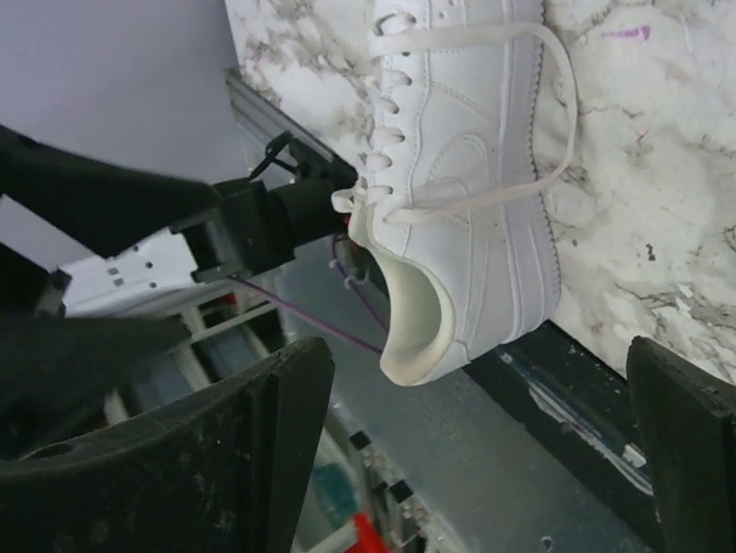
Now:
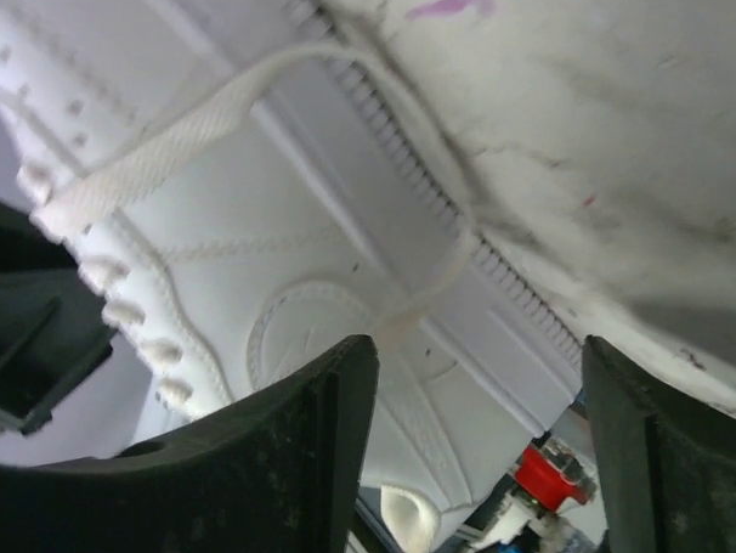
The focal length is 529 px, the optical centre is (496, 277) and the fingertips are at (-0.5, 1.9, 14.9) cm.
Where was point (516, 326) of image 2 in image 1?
[537, 246]
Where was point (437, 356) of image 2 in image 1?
[499, 230]
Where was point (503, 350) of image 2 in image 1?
[526, 256]
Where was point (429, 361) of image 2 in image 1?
[495, 230]
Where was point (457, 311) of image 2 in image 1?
[516, 214]
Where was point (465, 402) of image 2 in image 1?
[499, 270]
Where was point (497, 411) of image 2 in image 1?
[508, 292]
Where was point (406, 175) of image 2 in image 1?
[526, 118]
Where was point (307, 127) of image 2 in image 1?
[516, 65]
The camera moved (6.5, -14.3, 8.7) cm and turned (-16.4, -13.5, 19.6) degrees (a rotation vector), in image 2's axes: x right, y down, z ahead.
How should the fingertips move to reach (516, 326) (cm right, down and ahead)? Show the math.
In image 1: (537, 246)
Lens distortion: small
With the camera's turn undone = (537, 246) rotated by (16.4, 13.5, -19.6) degrees = (630, 48)
Disparity in y = 48 - 326 = -278 px
Pixels from centre = 48 - 277 = -229 px
Depth = (focal length * move down - pixels from centre * move ahead) / disparity = (529 * (-14.3) - (-229) * 8.7) / (-278) = (-7564.7 - (-1992.3)) / (-278) = -5572.4 / (-278) = 20.0 cm
Right of the camera = (x - centre x) * depth / focal length = (516 - 496) * 20.0 / 529 = 0.8 cm
Down from the camera = (y - centre y) * depth / focal length = (326 - 277) * 20.0 / 529 = 1.9 cm
Offset = (right, down, depth) - fingertips = (0.8, 1.9, 20.0) - (-0.5, 1.9, 14.9) = (1.3, 0.0, 5.1) cm
Would closing now pinch that exact spot? no
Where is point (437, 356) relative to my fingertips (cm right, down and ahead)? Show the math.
In image 1: (499, 230)
Lens distortion: small
With the camera's turn undone = (499, 230) rotated by (16.4, 13.5, -19.6) degrees = (584, 47)
Disparity in y = 47 - 356 = -309 px
Pixels from centre = 47 - 277 = -230 px
Depth = (focal length * move down - pixels from centre * move ahead) / disparity = (529 * (-14.3) - (-230) * 8.7) / (-309) = (-7564.7 - (-2001)) / (-309) = -5563.7 / (-309) = 18.0 cm
Right of the camera = (x - centre x) * depth / focal length = (437 - 496) * 18.0 / 529 = -2.0 cm
Down from the camera = (y - centre y) * depth / focal length = (356 - 277) * 18.0 / 529 = 2.7 cm
Offset = (right, down, depth) - fingertips = (-2.0, 2.7, 18.0) - (-0.5, 1.9, 14.9) = (-1.5, 0.8, 3.1) cm
Would closing now pinch that exact spot? no
